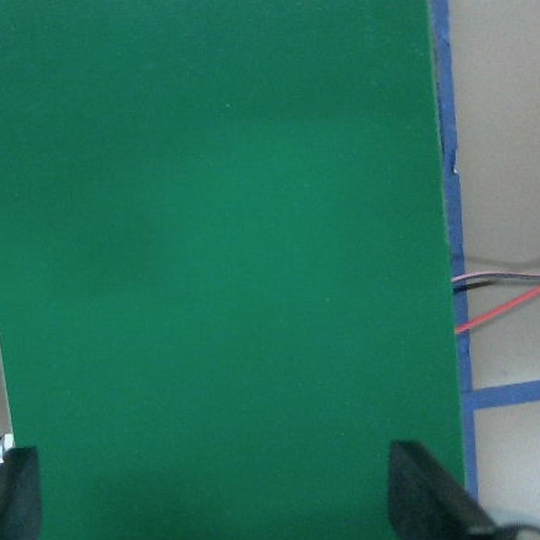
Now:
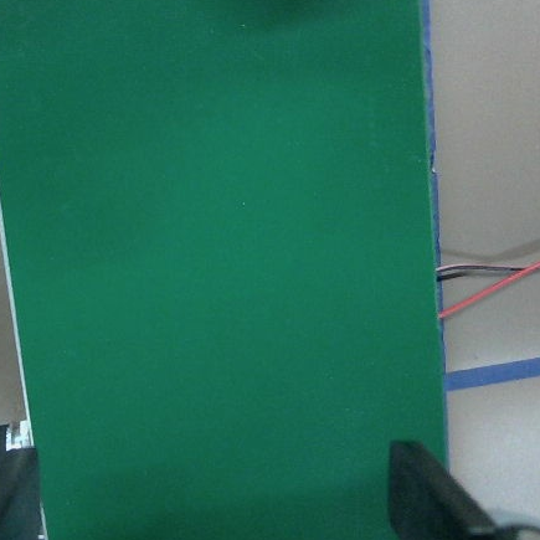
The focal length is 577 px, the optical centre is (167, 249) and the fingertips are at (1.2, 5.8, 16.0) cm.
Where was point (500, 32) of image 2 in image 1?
[526, 24]
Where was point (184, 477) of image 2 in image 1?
[185, 491]
